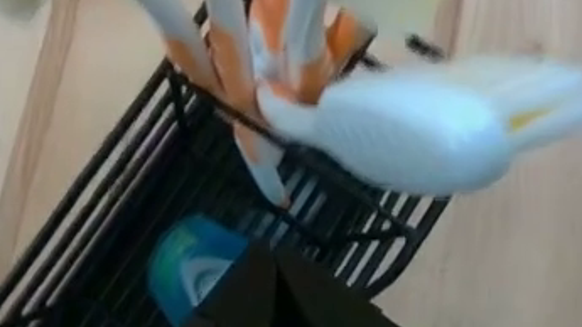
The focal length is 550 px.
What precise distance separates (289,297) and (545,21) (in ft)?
0.72

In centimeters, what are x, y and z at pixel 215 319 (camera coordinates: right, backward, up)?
(-1.0, -7.1, -2.1)

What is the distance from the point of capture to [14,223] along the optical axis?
0.686ft

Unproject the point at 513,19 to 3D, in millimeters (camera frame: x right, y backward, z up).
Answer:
(96, -253, 63)

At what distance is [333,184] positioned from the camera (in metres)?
0.22

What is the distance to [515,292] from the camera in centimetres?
23.3

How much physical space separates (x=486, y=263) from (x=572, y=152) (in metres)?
0.06

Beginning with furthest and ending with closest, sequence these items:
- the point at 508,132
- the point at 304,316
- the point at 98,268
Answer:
the point at 98,268
the point at 304,316
the point at 508,132

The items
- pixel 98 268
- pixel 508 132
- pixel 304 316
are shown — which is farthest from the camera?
pixel 98 268

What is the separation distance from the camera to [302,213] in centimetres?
21.7

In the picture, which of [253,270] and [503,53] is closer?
[253,270]

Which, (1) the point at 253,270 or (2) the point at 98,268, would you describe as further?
(2) the point at 98,268

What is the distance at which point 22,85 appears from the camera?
219mm

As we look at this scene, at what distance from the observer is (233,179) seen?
0.713ft

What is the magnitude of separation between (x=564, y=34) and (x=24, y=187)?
24.1 cm

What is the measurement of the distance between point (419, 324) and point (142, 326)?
4.32 inches

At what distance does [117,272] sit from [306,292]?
14.0 centimetres

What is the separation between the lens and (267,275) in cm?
8.9

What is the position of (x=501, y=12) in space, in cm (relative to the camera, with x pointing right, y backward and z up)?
(9.1, -25.3, 6.6)

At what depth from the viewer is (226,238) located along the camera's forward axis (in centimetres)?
18.8

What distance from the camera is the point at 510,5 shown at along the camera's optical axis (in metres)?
0.25

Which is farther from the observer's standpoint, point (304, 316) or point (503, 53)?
point (503, 53)

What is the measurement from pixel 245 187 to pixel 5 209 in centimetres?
9.8
